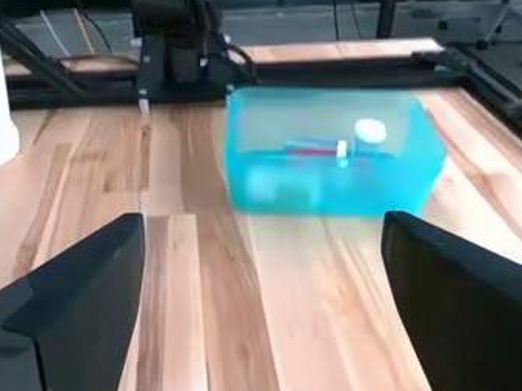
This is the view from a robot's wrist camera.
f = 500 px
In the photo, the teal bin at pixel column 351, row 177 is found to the right of the gripper.
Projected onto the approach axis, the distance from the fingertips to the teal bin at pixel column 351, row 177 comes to 278 mm.
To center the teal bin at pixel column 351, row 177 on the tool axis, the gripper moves 95 mm to the right and 112 mm down.
